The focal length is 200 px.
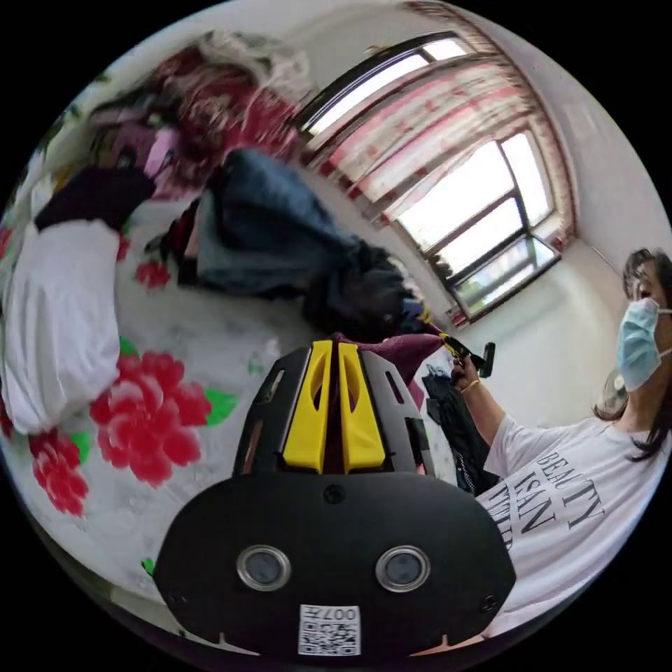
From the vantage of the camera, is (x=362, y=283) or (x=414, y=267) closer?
(x=362, y=283)

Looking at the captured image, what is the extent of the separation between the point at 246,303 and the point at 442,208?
2358mm

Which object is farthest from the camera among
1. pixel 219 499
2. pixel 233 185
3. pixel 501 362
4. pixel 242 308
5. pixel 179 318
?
pixel 501 362

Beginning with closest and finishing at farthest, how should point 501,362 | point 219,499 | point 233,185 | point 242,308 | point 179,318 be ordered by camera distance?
1. point 219,499
2. point 233,185
3. point 179,318
4. point 242,308
5. point 501,362

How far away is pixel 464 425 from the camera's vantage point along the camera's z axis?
976mm

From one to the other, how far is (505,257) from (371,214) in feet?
7.237

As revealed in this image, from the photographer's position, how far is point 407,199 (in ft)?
4.489

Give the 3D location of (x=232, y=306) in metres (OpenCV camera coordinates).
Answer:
(-0.275, -0.091, 0.463)

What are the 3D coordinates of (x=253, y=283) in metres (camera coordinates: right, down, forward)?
(-0.220, -0.153, 0.474)

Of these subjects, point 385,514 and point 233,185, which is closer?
point 385,514

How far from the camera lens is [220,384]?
1.147ft

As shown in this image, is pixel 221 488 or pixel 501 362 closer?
pixel 221 488

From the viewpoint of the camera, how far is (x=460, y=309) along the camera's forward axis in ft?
7.739

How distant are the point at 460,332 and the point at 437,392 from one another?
180.9 centimetres

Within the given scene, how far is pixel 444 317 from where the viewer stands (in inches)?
100.66

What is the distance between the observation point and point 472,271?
7.494ft

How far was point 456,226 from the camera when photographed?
6.185 feet

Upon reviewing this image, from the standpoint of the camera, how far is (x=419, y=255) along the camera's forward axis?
2.005 m

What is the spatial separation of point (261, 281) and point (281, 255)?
0.292ft

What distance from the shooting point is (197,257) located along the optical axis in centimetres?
34.8

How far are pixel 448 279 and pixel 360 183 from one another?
1824 millimetres

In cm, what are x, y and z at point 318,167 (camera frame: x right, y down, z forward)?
(-16.0, -137.9, 119.5)

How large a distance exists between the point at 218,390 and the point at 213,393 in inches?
0.49
